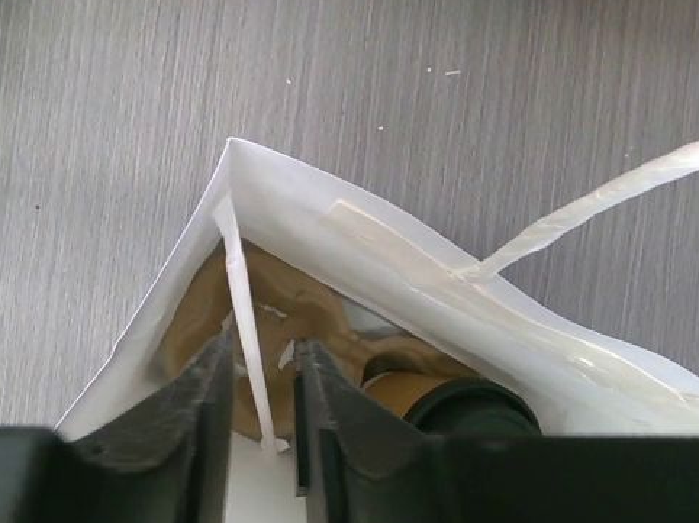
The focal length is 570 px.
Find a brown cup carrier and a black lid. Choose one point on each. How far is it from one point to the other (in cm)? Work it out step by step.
Brown cup carrier: at (293, 306), depth: about 36.3 cm
Black lid: at (467, 406), depth: about 27.9 cm
Gap across the image: about 9.5 cm
Depth gap = 36.3 - 27.9 = 8.4 cm
Straight-line distance = sqrt(gap across the image^2 + depth gap^2) = sqrt(9.5^2 + 8.4^2) = 12.7 cm
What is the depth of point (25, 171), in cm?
38.7
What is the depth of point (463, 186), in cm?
40.9
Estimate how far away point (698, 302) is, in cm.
42.3
